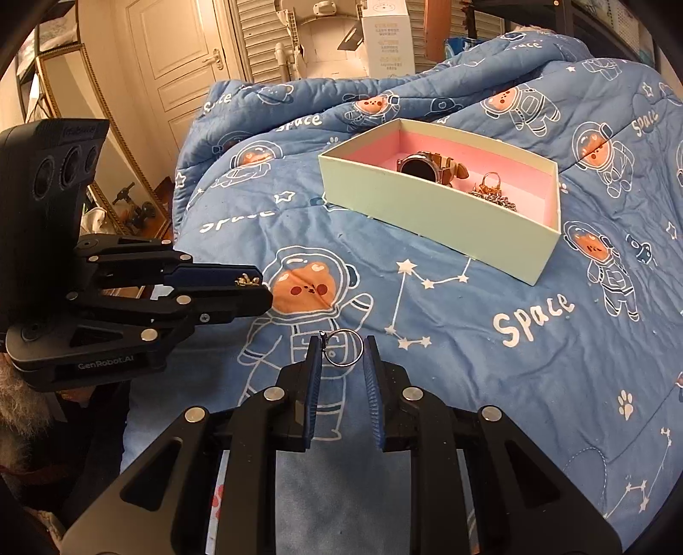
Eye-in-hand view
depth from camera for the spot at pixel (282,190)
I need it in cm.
About 26.4 cm
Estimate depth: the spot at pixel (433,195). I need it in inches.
About 6.5 in
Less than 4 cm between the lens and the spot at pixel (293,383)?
No
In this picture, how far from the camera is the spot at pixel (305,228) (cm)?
About 21.5 cm
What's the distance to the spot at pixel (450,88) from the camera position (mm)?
About 288 mm
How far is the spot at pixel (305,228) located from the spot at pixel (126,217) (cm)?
About 214.4 cm
